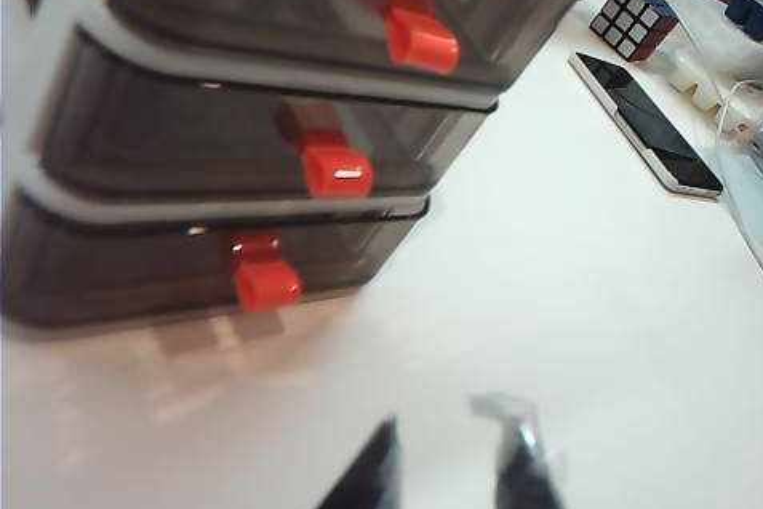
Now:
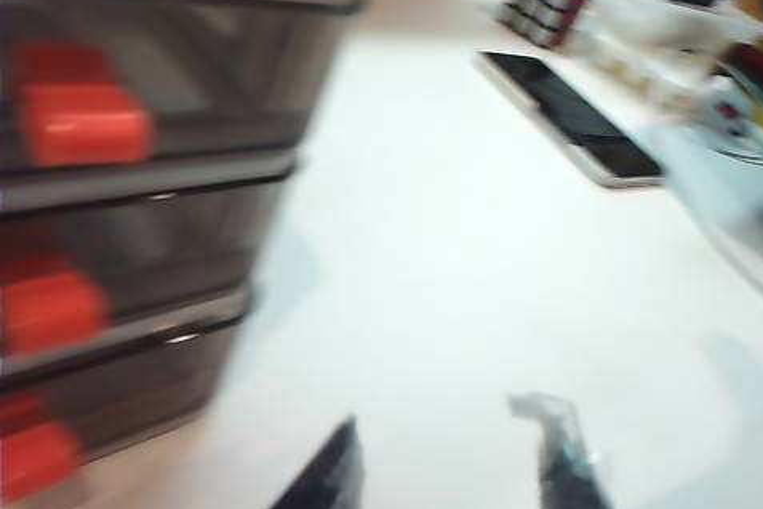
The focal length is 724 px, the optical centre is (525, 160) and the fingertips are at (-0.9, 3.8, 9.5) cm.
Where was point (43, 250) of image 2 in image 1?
[330, 125]
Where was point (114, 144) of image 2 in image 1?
[437, 59]
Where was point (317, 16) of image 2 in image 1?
out of view
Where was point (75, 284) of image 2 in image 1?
[359, 157]
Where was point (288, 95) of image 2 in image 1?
[510, 48]
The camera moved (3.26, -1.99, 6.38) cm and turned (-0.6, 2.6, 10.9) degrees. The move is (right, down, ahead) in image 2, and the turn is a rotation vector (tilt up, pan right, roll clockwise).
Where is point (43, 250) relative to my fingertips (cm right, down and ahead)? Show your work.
In image 1: (330, 125)
Lens distortion: small
With the camera's turn undone = (330, 125) rotated by (0.6, -2.6, -10.9) degrees = (291, 158)
Disparity in x = 291 - 43 = 248 px
Pixels from centre = 291 - 525 = -234 px
Depth = (focal length * move right - pixels from centre * move ahead) / disparity = (724 * 3.26 - (-234) * 6.38) / 248 = (2360.24 - (-1492.92)) / 248 = 3853.16 / 248 = 15.5 cm
Right of the camera = (x - centre x) * depth / focal length = (43 - 525) * 15.5 / 724 = -10.3 cm
Down from the camera = (y - centre y) * depth / focal length = (250 - 160) * 15.5 / 724 = 1.9 cm
From the fingertips = (right, down, depth) - fingertips = (-10.3, 1.9, 15.5) - (-0.9, 3.8, 9.5) = (-9.4, -1.9, 6.0) cm
Is that point where the fingertips would close? no
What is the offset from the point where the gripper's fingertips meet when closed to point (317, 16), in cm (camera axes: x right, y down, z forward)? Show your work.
In image 1: out of view, so can't triangulate
Depth ~ 16.9 cm
Right of the camera = (x - centre x) * depth / focal length = (317 - 525) * 16.9 / 724 = -4.9 cm
Down from the camera = (y - centre y) * depth / focal length = (16 - 160) * 16.9 / 724 = -3.4 cm
From the fingertips = (right, down, depth) - fingertips = (-4.9, -3.4, 16.9) - (-0.9, 3.8, 9.5) = (-4.0, -7.2, 7.4) cm
Is that point where the fingertips would close? no
